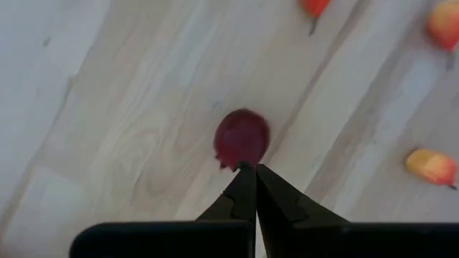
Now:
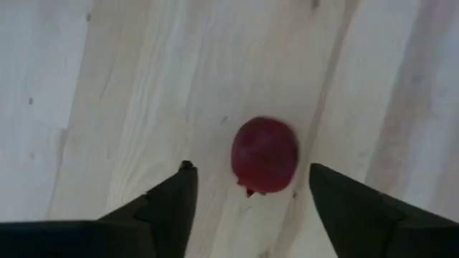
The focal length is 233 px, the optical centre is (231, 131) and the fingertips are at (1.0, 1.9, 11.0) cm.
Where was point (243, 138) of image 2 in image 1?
[228, 123]
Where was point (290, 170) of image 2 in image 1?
[259, 156]
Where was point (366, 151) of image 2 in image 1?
[320, 156]
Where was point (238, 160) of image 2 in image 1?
[220, 140]
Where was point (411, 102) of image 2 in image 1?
[362, 127]
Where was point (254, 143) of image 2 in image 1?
[236, 129]
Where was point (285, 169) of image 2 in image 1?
[255, 154]
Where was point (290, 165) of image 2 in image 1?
[260, 153]
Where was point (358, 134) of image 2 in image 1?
[317, 141]
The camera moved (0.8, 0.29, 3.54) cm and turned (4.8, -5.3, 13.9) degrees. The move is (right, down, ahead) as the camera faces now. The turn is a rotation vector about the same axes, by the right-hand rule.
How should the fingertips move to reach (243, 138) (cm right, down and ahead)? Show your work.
In image 1: (228, 123)
Lens distortion: small
With the camera's turn undone = (228, 123) rotated by (-4.8, 5.3, -13.9) degrees = (250, 141)
Shift in x = 250 − 243 = 7 px, too small to triangulate
Depth ≈ 13.6 cm
Right of the camera = (x − centre x) × depth / focal length = (243 − 231) × 13.6 / 233 = 0.7 cm
Down from the camera = (y − centre y) × depth / focal length = (138 − 131) × 13.6 / 233 = 0.4 cm
From the fingertips = (right, down, depth) − fingertips = (0.7, 0.4, 13.6) − (1.0, 1.9, 11.0) = (-0.3, -1.5, 2.6) cm
Is that point where the fingertips would close? no
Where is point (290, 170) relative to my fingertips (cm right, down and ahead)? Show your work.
In image 1: (259, 156)
Lens distortion: small
With the camera's turn undone = (259, 156) rotated by (-4.8, 5.3, -13.9) degrees = (289, 166)
Shift in y = 166 − 170 = -4 px, too small to triangulate
Depth ≈ 13.2 cm
Right of the camera = (x − centre x) × depth / focal length = (290 − 231) × 13.2 / 233 = 3.3 cm
Down from the camera = (y − centre y) × depth / focal length = (170 − 131) × 13.2 / 233 = 2.2 cm
From the fingertips = (right, down, depth) − fingertips = (3.3, 2.2, 13.2) − (1.0, 1.9, 11.0) = (2.3, 0.3, 2.2) cm
Is that point where the fingertips would close? no
